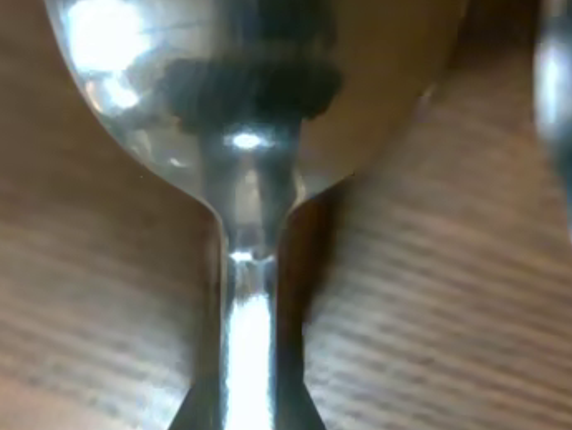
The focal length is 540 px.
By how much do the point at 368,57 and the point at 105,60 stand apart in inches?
1.26

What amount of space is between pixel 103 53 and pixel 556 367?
9.2 cm

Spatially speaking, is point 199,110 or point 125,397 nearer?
point 199,110

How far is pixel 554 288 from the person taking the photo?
0.091 m

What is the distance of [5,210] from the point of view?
0.247ft

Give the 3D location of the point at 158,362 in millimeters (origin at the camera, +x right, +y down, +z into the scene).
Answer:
(-22, 25, 91)

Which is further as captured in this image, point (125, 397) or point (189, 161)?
point (125, 397)

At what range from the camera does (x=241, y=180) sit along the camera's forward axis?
0.071 metres

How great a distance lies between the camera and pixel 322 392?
0.098 metres

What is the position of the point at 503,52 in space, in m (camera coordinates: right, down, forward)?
(0.028, -0.021, 0.071)

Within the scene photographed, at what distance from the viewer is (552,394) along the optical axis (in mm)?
103

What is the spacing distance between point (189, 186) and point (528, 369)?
7.0cm

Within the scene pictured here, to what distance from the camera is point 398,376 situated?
0.319ft

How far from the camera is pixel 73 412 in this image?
0.314ft

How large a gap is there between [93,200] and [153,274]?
0.015 metres

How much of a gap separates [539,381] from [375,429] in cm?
3.1

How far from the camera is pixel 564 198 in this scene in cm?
8.2

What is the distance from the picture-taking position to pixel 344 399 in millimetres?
99

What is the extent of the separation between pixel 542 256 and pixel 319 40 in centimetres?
5.1

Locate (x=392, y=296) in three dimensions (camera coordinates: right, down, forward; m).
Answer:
(0.017, 0.013, 0.089)
